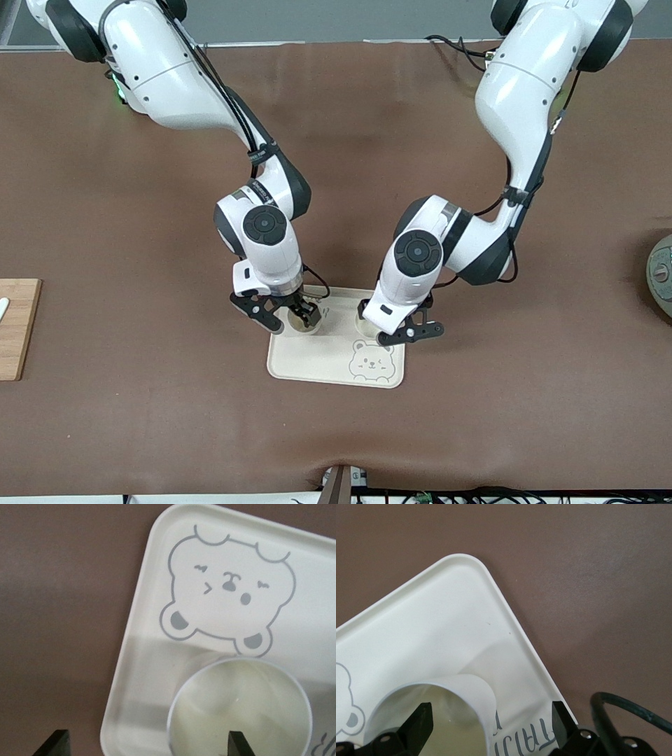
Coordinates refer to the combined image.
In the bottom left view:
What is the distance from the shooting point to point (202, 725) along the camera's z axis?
20.8cm

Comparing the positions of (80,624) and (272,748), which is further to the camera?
(80,624)

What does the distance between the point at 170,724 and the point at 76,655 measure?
0.108 meters

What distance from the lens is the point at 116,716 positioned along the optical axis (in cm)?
21.7

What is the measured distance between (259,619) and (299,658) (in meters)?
0.047

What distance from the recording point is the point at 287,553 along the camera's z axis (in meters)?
0.215

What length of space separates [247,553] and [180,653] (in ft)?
0.310

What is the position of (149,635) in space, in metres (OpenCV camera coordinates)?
(-0.015, 0.005, 0.216)

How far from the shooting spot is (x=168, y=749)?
0.729ft

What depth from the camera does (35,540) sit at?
8.39 inches

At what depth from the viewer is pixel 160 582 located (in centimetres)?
21.3

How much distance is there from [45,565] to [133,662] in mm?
104

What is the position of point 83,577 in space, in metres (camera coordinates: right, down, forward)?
(-0.067, -0.042, 0.216)

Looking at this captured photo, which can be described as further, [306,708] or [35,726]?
[35,726]

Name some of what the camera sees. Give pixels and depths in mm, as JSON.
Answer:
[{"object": "tray", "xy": [150, 613], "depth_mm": 215}]

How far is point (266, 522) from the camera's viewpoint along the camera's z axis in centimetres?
20.1

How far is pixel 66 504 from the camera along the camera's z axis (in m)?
0.212
